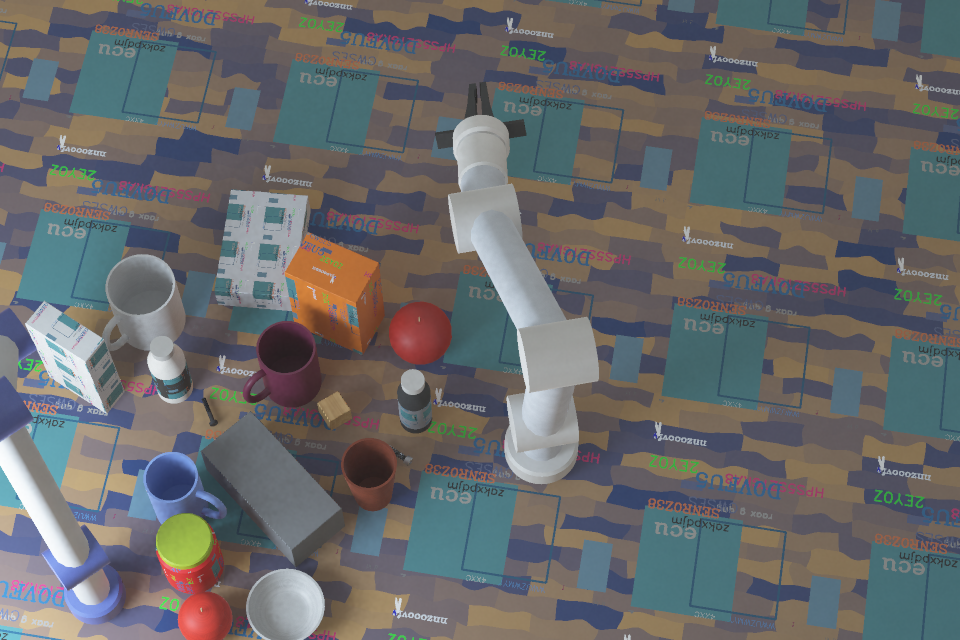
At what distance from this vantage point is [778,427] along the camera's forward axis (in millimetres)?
2886

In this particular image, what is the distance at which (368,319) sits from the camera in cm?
288.2

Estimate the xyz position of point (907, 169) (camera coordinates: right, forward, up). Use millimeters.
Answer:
(593, 3047, 209)

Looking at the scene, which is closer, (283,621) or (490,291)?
(283,621)

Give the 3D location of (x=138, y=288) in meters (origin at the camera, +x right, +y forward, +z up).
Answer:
(-0.460, 2.957, 0.042)

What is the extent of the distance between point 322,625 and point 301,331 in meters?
0.380

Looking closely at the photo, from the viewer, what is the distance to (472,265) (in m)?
2.989

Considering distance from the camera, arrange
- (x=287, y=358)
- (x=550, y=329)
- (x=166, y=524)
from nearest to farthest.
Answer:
1. (x=550, y=329)
2. (x=166, y=524)
3. (x=287, y=358)

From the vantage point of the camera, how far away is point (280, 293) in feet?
9.590

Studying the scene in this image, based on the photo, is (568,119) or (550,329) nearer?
(550,329)

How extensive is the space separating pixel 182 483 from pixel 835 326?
892 millimetres

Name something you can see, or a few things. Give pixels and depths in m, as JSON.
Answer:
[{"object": "bowl", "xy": [285, 605], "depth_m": 2.783}]

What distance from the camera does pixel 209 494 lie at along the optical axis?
108.27 inches

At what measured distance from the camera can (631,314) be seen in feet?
9.699

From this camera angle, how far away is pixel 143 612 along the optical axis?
278.5 cm

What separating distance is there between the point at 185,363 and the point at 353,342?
0.737 feet

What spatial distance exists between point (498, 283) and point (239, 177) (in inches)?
24.63

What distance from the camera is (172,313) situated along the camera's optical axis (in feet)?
9.460
